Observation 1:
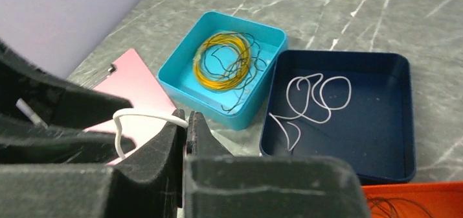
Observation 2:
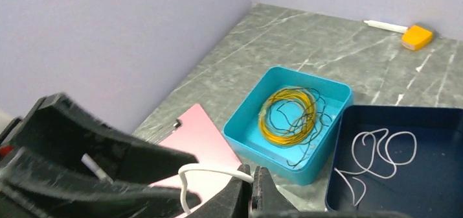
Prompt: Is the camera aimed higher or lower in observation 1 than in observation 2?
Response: lower

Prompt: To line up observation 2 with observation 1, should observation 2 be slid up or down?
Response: up

